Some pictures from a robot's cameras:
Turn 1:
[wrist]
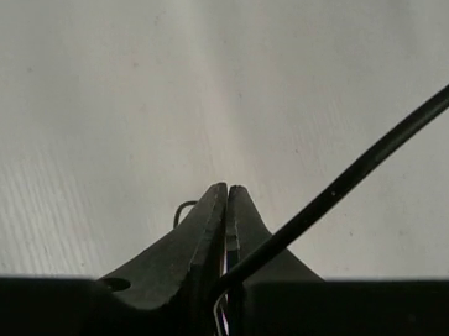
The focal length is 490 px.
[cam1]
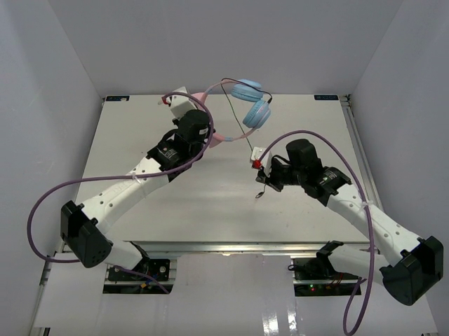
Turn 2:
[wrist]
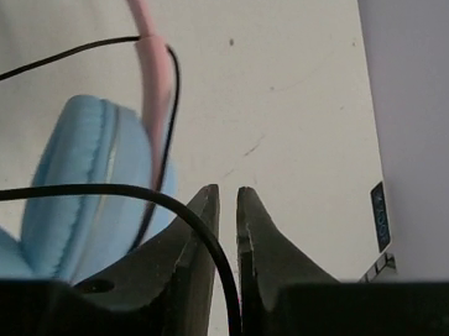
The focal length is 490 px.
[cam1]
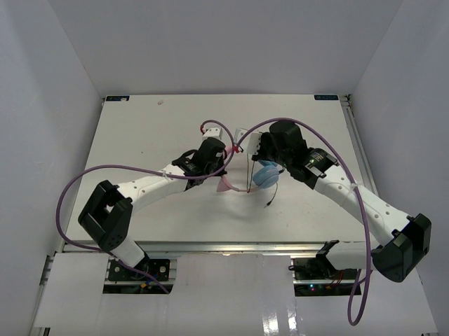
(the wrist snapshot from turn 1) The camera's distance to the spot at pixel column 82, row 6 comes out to 12 in.
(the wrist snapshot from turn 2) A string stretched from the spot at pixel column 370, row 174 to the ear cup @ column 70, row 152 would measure 21 in.
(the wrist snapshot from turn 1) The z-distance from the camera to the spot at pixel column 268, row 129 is 13 in.
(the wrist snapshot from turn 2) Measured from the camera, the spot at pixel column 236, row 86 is 18 in away.
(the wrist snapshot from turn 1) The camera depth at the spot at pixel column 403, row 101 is 14 in.
